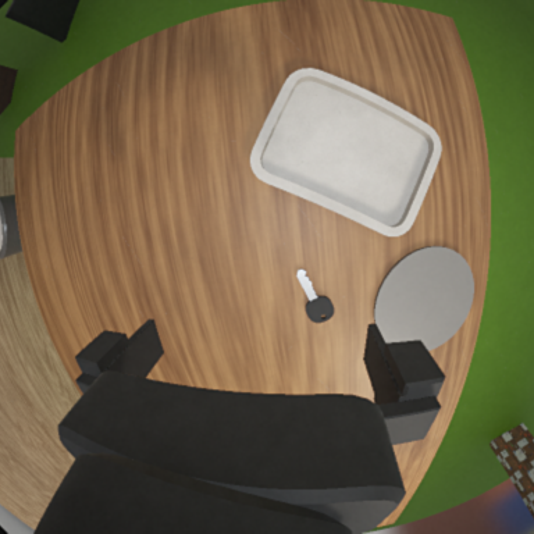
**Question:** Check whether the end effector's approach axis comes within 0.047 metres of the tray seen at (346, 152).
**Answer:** No.

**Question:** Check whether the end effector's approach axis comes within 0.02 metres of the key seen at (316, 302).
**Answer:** No.

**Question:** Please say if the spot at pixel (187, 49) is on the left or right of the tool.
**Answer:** left

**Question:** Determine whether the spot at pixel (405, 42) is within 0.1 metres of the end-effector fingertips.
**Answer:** No.

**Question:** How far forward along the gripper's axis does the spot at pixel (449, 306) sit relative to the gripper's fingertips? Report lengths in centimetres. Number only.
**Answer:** 8.5

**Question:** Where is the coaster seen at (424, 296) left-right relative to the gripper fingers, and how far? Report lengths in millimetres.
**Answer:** 126 right

